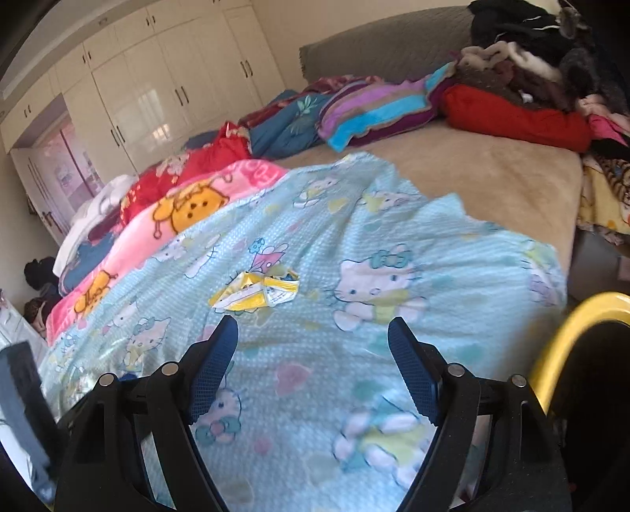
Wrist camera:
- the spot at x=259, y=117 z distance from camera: 1.111 m.
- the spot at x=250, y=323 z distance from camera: 0.265 m.
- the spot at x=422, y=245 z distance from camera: 0.253 m.
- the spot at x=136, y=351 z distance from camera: 0.277 m.
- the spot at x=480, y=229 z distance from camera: 0.233 m.
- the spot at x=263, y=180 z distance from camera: 0.554 m.
